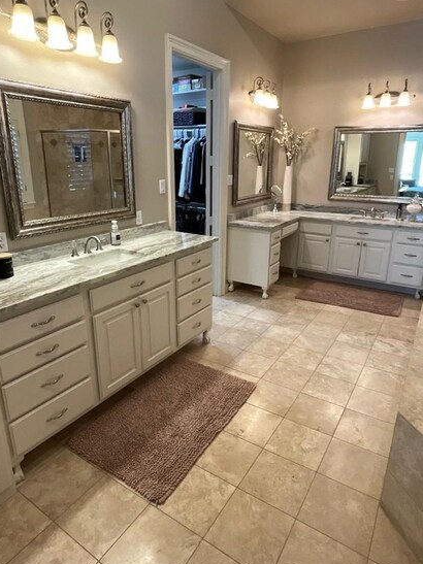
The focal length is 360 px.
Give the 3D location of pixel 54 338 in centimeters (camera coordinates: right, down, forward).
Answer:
(-74, 26, 169)

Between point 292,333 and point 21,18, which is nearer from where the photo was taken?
point 21,18

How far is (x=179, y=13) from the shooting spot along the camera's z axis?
263cm

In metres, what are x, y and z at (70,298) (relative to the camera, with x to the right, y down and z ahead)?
(-0.68, 0.07, 1.73)

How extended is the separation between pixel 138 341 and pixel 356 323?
6.79 feet

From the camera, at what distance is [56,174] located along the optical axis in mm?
2068

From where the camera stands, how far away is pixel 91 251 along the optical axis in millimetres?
2295

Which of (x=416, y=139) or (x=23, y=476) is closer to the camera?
(x=23, y=476)

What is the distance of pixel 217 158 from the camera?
345 cm

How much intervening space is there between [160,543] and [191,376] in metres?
1.10

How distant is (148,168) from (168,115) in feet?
1.49

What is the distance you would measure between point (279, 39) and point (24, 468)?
4.66m

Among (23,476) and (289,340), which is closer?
(23,476)

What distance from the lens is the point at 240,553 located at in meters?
1.44

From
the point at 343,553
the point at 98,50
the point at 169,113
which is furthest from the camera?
the point at 169,113

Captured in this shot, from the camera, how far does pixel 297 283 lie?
4.31 m

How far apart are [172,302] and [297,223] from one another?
7.65ft

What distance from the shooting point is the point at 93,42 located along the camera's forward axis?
1932 millimetres

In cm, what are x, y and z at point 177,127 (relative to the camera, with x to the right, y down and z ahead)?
(-43, -198, 447)

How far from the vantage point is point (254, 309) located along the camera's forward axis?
356 cm

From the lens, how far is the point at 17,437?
1.64m

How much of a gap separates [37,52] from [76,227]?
0.96m

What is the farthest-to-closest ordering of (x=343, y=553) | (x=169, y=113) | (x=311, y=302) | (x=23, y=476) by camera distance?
(x=311, y=302), (x=169, y=113), (x=23, y=476), (x=343, y=553)
